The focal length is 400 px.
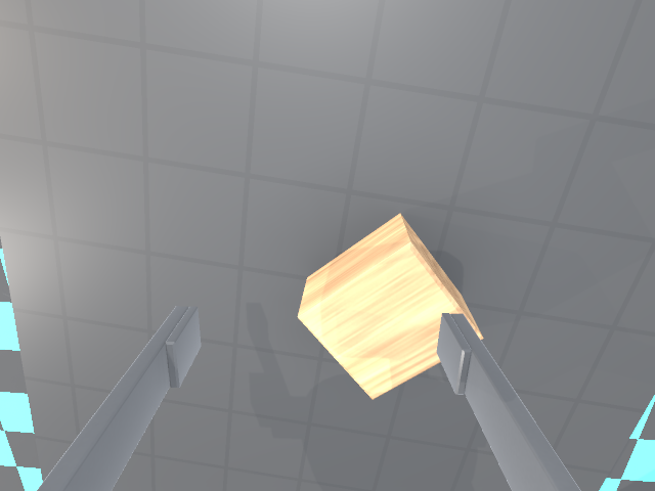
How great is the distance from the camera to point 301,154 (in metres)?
0.149

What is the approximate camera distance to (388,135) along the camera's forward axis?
14.4cm

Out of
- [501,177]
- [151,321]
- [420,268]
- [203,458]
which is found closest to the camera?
[420,268]

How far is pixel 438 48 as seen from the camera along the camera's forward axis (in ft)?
0.437

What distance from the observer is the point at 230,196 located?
0.157m

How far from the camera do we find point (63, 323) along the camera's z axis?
0.184 meters

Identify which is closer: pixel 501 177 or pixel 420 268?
pixel 420 268

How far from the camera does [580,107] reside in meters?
0.137

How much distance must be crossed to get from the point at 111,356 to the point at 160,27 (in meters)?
0.145

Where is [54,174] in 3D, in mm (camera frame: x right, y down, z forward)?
(-108, -28, 158)

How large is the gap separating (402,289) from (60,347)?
0.543 feet

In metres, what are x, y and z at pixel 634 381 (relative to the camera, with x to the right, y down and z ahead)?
(0.135, 0.060, 0.176)

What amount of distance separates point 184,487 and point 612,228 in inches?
9.54

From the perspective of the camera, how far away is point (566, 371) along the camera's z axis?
0.176 m

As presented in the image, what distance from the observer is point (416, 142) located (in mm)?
145

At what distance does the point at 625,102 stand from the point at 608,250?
0.178ft

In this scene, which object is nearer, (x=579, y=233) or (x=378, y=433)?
(x=579, y=233)
